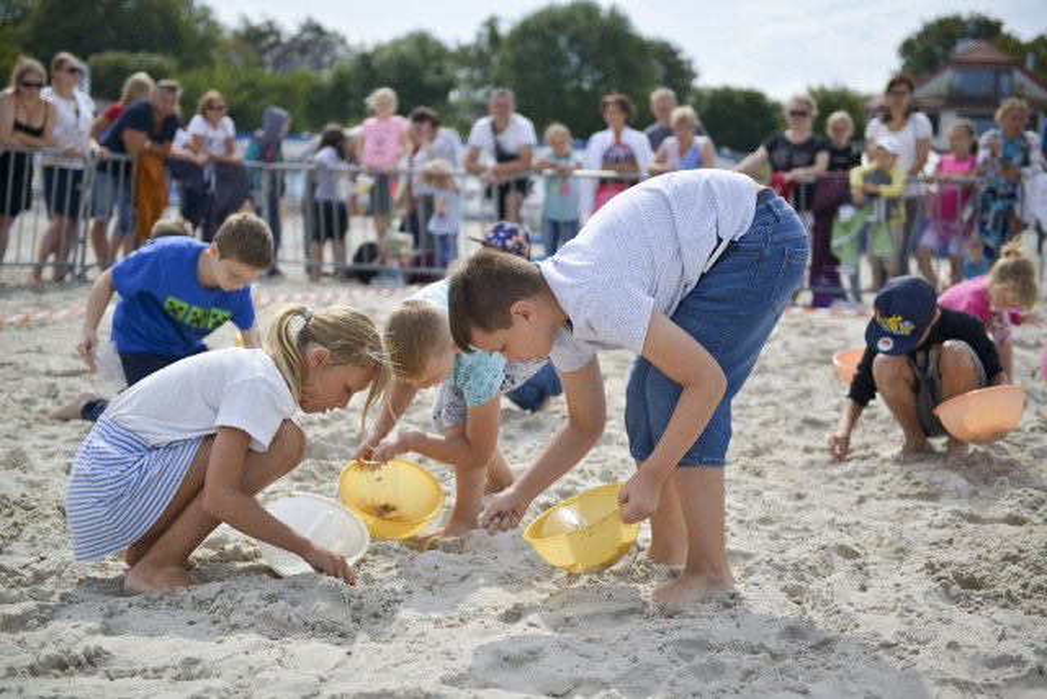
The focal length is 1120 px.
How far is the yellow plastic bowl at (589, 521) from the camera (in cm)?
311.9
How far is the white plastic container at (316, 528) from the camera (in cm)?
336.3
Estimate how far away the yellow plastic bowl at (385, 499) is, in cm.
368.2
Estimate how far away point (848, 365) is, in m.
5.273
